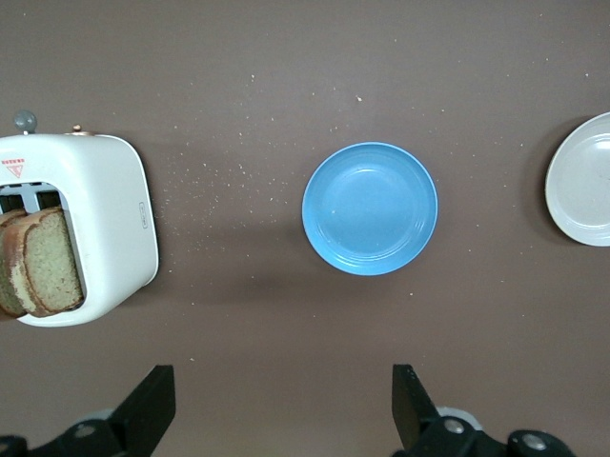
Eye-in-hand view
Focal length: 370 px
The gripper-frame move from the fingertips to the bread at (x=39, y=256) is 10.3 inches left, 0.8 inches up and 8.2 inches forward.
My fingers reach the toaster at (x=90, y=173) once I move 9.3 inches left, 4.2 inches up and 10.2 inches forward.
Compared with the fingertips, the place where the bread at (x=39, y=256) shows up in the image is higher.
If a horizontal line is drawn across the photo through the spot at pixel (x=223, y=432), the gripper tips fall above it.
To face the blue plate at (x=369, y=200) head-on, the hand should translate 4.0 inches right and 3.0 inches up.
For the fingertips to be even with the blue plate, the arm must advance 15.6 inches.
